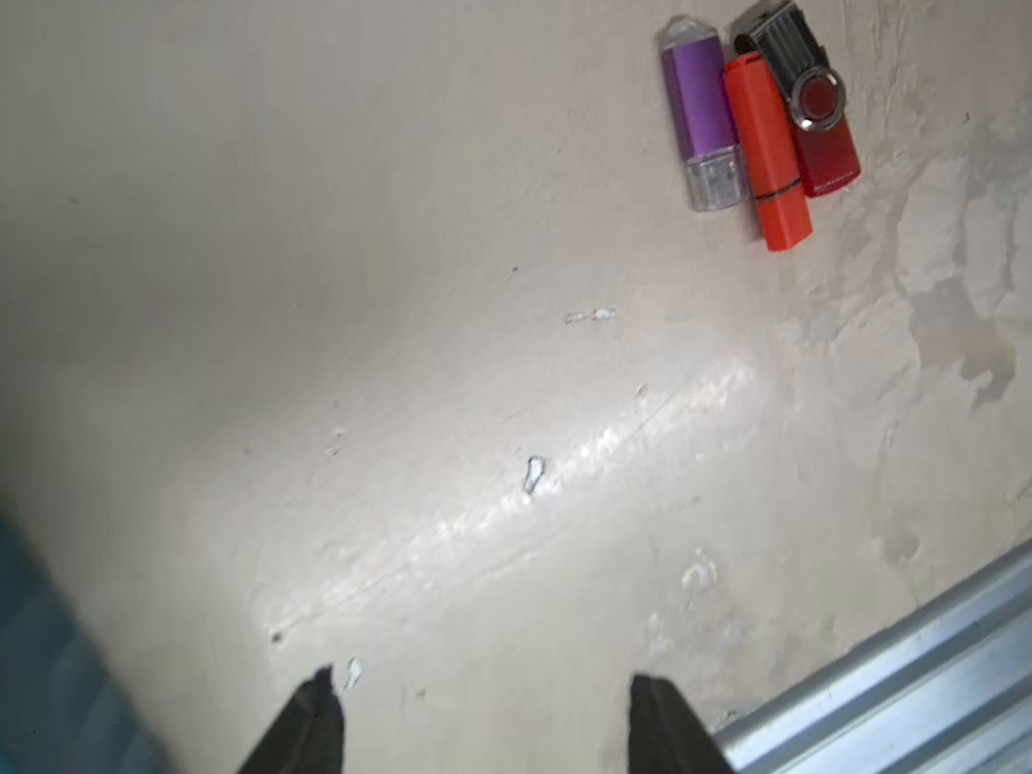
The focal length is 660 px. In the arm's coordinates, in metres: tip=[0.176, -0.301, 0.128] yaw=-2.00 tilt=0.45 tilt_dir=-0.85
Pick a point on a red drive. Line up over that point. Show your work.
Red drive: pixel (775, 38)
Going straight down, the gripper lands at: (428, 491)
Gap right in the picture ≈ 0.105 m
Gap up in the picture ≈ 0.127 m
Picture right, in the arm's axes = (cos(yaw), sin(yaw)) = (cos(-2.00), sin(-2.00)) = (-0.416, -0.909)
Picture up, in the arm's axes = (-sin(yaw), cos(yaw)) = (0.909, -0.416)
Move = gap right · picture right + gap up · picture up = 0.105 · (-0.416, -0.909) + 0.127 · (0.909, -0.416) = (0.072, -0.148) m
New position = tip + move = (0.176, -0.301) + (0.072, -0.148) = (0.248, -0.449) m
Distance to move = √(0.072² + (-0.148)²) = 0.165 m
Lined up before the move (within 0.02 m)? 0.165 ≥ 0.02, so no
